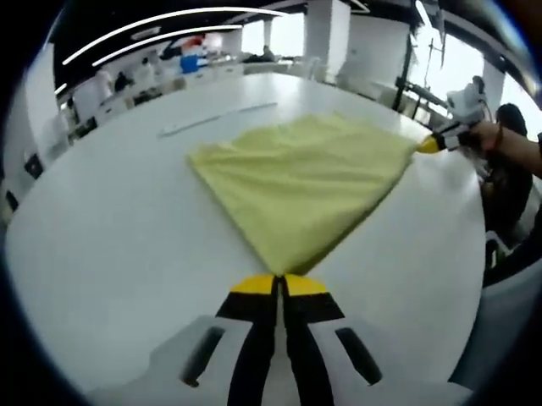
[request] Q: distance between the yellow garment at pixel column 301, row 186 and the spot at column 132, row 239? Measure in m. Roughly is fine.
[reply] It's about 0.19 m.
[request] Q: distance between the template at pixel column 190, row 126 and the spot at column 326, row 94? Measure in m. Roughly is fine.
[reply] It's about 0.48 m.
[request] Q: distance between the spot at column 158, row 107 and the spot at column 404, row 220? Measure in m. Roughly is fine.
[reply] It's about 0.75 m.
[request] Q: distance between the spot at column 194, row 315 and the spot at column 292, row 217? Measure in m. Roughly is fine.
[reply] It's about 0.12 m.
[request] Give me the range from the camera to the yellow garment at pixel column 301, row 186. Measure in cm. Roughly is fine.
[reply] I'd estimate 19 cm.
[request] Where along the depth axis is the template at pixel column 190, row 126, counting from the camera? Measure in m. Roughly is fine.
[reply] Its depth is about 0.32 m.
